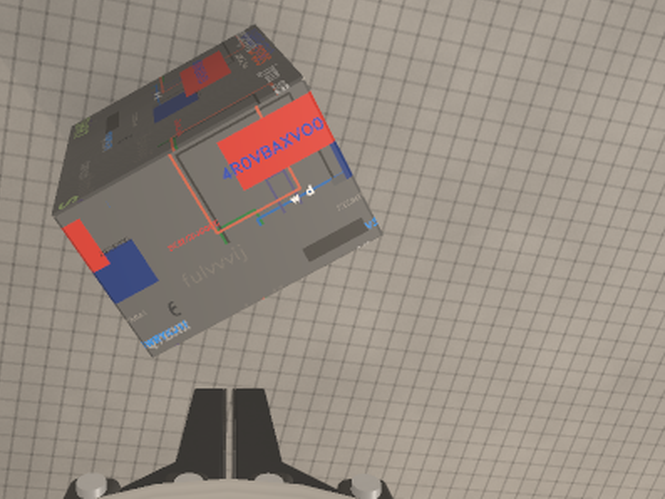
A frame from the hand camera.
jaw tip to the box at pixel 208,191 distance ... 7.0 centimeters
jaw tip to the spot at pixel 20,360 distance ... 18.3 centimeters
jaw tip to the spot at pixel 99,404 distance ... 18.6 centimeters
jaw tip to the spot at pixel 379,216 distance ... 17.1 centimeters
